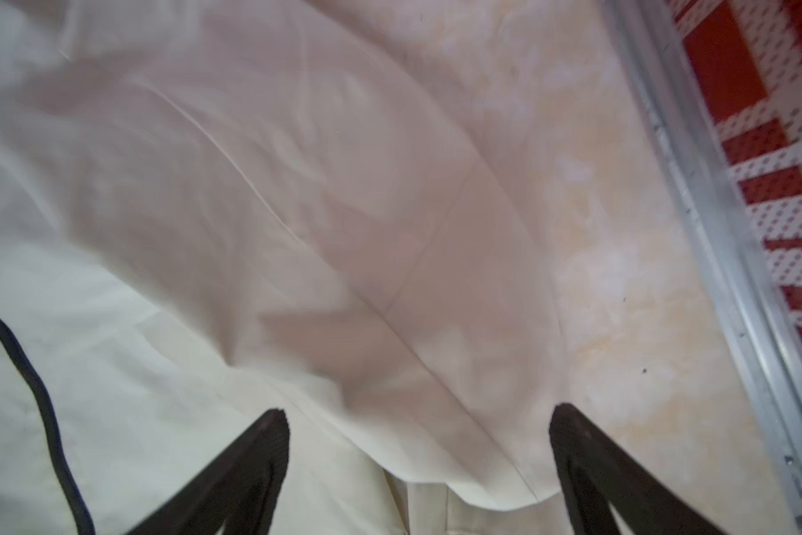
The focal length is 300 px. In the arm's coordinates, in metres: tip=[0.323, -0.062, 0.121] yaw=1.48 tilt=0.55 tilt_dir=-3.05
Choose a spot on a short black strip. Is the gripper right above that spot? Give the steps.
Short black strip: at (58, 452)
Where the gripper would land: (433, 358)
Offset right in the picture ≈ -0.283 m
Offset up in the picture ≈ -0.072 m
Picture right, in the arm's axes = (cos(yaw), sin(yaw)) = (cos(1.48), sin(1.48)) = (0.091, 0.996)
Picture up, in the arm's axes = (-sin(yaw), cos(yaw)) = (-0.996, 0.091)
Move = offset right × picture right + offset up × picture up = -0.283 × (0.091, 0.996) + (-0.072) × (-0.996, 0.091) = (0.046, -0.288) m
Goal = tip + move = (0.323, -0.062) + (0.046, -0.288) = (0.369, -0.350) m
Length of the move = √(0.046² + (-0.288)²) = 0.292 m
Lined up (within 0.02 m)? 0.292 ≥ 0.02, so no
